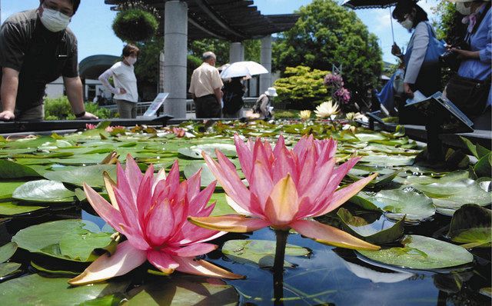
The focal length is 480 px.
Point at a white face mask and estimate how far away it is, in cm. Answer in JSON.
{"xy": [54, 20], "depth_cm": 300.3}
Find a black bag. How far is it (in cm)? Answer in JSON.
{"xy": [468, 94], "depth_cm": 287.0}
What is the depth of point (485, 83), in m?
2.840
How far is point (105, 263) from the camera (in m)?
1.166
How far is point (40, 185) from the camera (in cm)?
151.4
